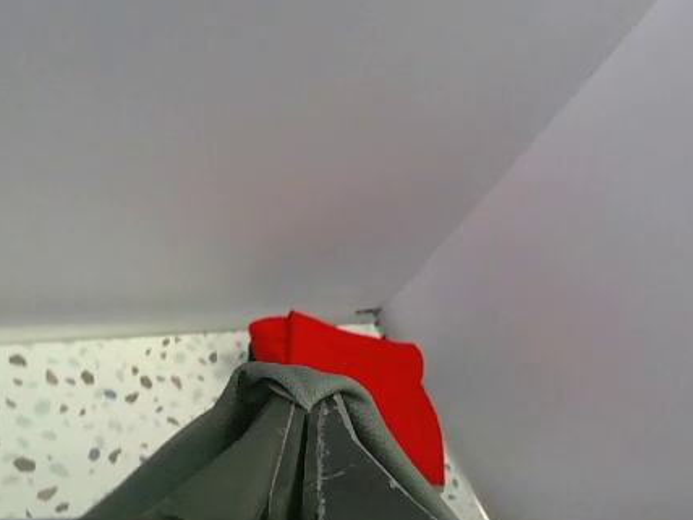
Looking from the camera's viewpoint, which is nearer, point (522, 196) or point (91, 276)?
point (91, 276)

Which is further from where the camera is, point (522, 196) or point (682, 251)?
point (522, 196)

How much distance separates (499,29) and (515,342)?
0.47 m

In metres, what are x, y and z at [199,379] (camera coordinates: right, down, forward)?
(-0.193, 0.158, 0.823)

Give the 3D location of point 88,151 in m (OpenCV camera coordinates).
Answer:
(-0.247, -0.103, 0.606)

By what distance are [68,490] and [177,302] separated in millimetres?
294

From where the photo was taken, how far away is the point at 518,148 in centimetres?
96.4

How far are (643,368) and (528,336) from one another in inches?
6.94

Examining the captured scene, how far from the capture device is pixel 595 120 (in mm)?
900

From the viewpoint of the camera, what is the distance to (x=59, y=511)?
61.3cm

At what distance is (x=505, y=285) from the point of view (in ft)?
3.27

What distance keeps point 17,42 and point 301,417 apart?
0.50 metres

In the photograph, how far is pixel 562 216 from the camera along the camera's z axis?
93.2 cm

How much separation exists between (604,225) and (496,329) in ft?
0.77

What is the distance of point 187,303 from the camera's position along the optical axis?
2.851 ft

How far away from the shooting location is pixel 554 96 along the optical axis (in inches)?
35.42

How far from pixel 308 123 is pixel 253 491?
66.2 centimetres

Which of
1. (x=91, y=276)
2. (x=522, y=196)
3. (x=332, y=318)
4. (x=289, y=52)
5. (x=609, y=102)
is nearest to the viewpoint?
(x=289, y=52)

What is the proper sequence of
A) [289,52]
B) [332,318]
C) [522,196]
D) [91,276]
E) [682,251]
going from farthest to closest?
[332,318] > [522,196] > [682,251] > [91,276] > [289,52]

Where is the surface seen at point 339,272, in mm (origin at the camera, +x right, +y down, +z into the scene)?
(-12, 21, 1005)

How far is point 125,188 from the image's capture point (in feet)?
2.18

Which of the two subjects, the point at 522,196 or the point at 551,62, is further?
the point at 522,196

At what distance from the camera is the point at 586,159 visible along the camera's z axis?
908mm
